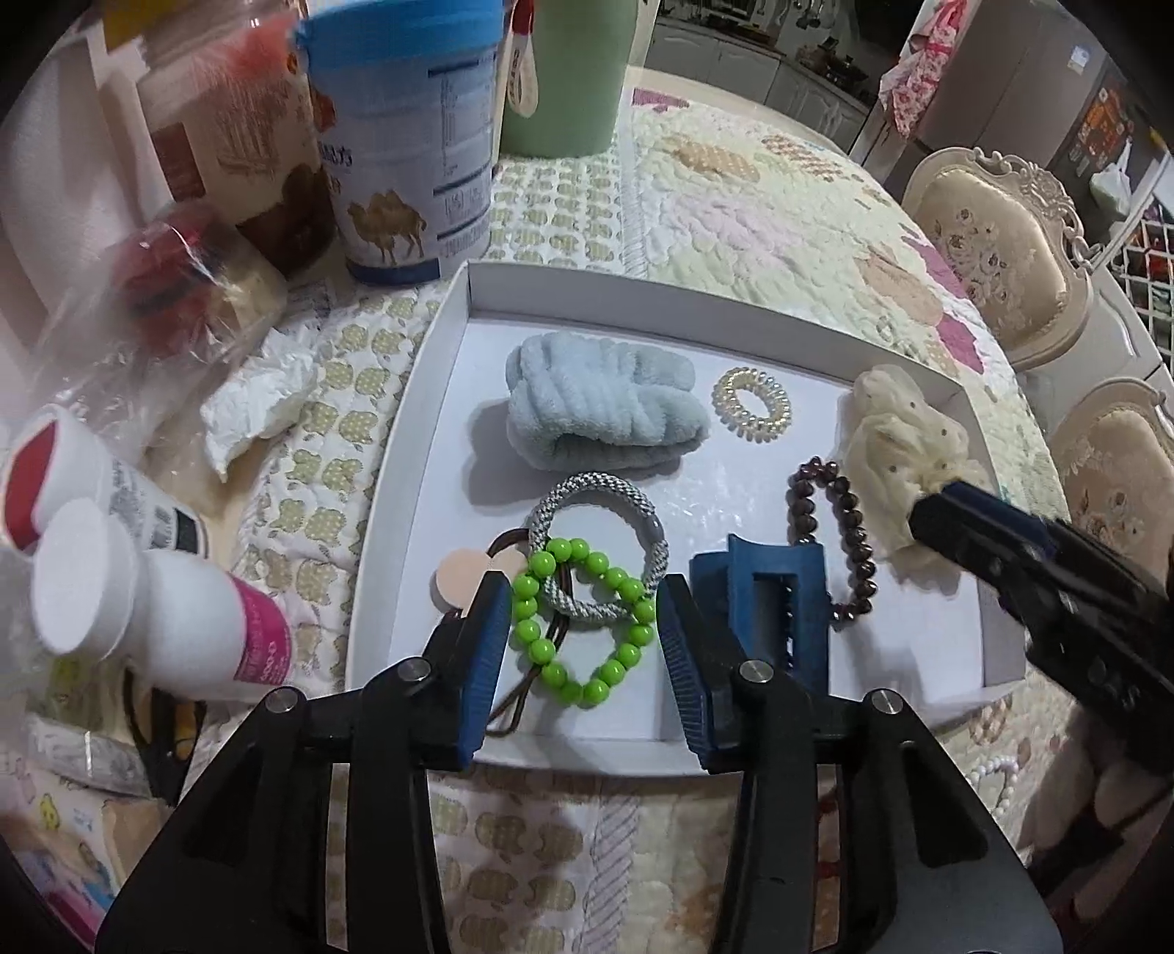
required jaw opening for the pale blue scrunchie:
5.4 cm.
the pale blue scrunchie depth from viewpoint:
16.1 cm.
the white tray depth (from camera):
18.5 cm.
